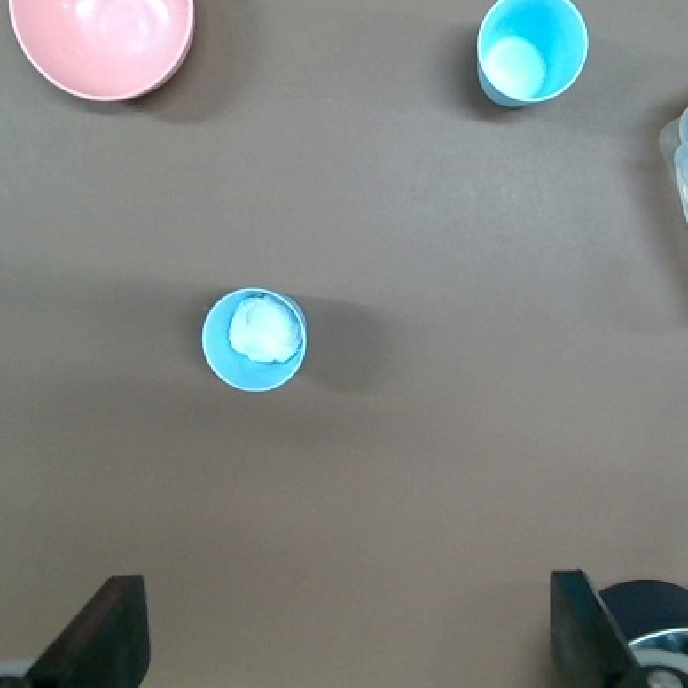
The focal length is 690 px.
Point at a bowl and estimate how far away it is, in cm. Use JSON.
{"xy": [101, 4], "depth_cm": 53.4}
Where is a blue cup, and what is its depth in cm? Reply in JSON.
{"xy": [531, 34], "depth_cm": 52.9}
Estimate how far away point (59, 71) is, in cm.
51.5
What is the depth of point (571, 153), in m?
0.563
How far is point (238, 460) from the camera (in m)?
0.601
